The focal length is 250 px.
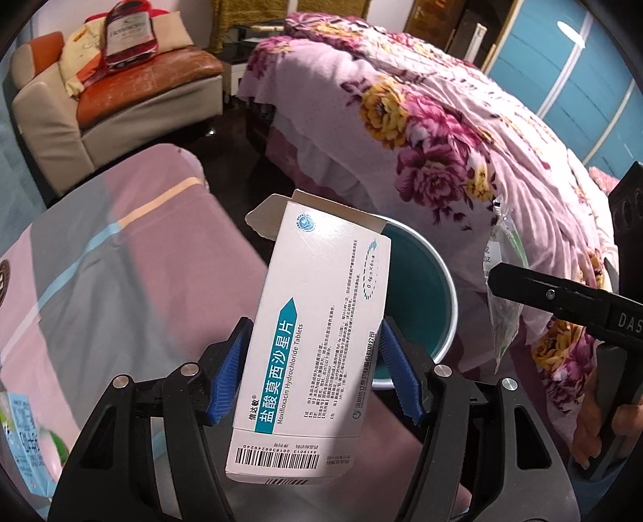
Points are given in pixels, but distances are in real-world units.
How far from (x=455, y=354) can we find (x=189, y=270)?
520mm

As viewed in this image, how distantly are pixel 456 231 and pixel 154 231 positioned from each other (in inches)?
16.39

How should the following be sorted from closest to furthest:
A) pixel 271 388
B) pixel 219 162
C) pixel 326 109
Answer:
pixel 271 388
pixel 326 109
pixel 219 162

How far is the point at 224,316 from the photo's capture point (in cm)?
19.4

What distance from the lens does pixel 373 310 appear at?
0.113 meters

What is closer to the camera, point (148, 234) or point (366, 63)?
point (148, 234)

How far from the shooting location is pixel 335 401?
3.69 inches

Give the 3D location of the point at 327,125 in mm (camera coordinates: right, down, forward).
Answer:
(25, -274, 443)

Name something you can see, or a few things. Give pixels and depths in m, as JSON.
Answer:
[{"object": "medicine box", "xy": [310, 345], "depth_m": 0.097}]

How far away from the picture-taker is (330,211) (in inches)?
4.86

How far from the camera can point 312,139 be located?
487mm

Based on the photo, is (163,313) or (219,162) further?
(219,162)

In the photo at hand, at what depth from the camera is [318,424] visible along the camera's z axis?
3.46 inches

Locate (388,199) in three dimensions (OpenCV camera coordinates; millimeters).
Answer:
(131, -110, 413)

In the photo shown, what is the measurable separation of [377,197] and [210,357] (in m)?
0.412

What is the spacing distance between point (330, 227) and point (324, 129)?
42.3 centimetres

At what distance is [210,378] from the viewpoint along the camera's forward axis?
71 mm

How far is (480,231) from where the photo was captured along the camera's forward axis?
31.3 cm
